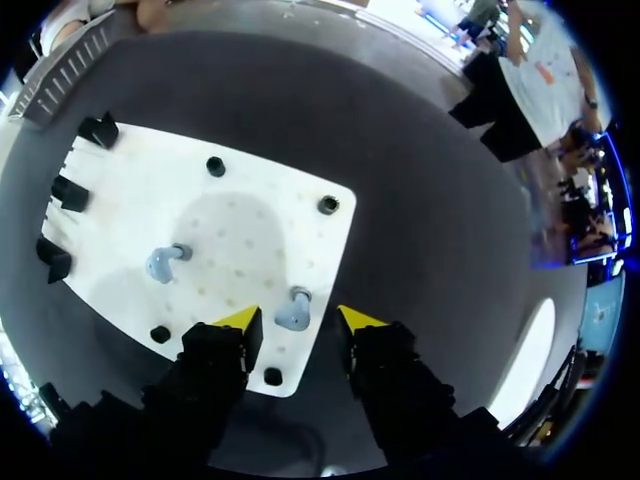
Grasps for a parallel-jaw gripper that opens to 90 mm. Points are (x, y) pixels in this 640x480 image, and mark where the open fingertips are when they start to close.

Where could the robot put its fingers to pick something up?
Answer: [[276, 285], [312, 330]]

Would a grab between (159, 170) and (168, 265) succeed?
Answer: No

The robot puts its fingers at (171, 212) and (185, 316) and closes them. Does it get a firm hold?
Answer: Yes

